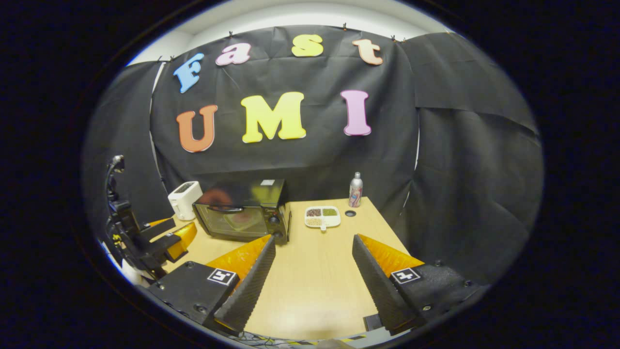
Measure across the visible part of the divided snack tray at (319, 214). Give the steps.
Actual size ≈ 15.7 cm
Opposite edges: (304, 216), (339, 216)
Size in pixels = 339 − 304 = 35 px
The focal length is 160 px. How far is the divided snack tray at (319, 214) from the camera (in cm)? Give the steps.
Depth = focal length × actual size / size in pixels = 160 × 15.7 / 35 = 71.8 cm
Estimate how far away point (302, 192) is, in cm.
92.4
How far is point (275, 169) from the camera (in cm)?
87.2
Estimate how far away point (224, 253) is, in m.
0.450
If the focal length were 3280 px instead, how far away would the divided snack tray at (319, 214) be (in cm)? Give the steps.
Depth = focal length × actual size / size in pixels = 3280 × 15.7 / 35 = 1471.3 cm
